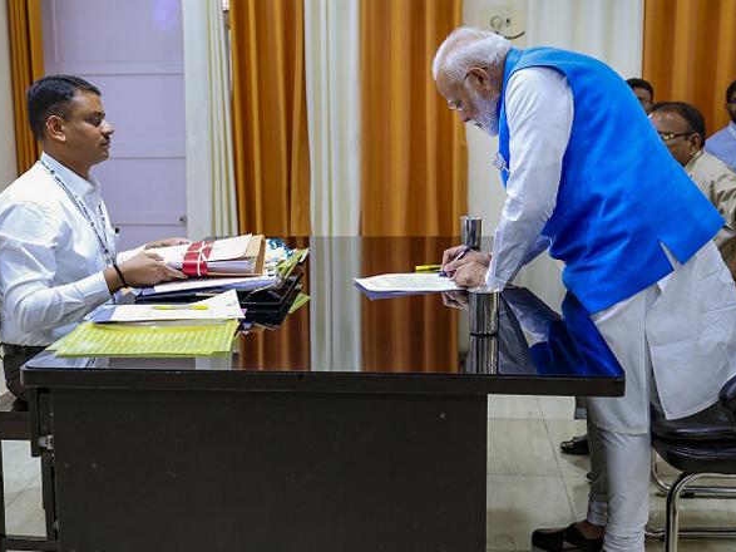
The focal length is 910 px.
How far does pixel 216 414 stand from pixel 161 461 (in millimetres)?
123

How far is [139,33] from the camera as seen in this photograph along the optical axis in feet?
16.5

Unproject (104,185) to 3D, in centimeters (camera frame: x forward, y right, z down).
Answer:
(521, -151, -52)

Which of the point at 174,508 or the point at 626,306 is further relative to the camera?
the point at 626,306

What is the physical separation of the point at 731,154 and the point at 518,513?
8.25 feet

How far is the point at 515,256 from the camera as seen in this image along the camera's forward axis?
189 cm

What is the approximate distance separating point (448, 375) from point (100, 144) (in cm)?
138

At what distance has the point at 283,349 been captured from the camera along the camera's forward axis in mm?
1543

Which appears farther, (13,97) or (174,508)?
(13,97)

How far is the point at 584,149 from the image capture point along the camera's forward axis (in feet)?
6.03

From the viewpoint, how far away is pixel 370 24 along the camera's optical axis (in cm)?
466

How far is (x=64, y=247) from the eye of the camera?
2.18m

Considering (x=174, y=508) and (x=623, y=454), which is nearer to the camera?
(x=174, y=508)

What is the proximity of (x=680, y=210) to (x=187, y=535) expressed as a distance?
1111mm

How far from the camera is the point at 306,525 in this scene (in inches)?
58.4

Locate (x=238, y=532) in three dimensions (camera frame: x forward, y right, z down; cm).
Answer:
(148, -21, 42)

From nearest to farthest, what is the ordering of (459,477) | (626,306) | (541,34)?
1. (459,477)
2. (626,306)
3. (541,34)

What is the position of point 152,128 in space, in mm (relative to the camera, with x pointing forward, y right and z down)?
(5133, -1221, -834)

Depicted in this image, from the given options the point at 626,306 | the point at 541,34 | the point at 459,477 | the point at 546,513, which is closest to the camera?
the point at 459,477

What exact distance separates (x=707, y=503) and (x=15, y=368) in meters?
1.93

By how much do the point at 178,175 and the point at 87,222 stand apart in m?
2.96

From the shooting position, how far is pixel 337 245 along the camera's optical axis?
2.88 m

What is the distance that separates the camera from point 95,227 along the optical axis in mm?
2335
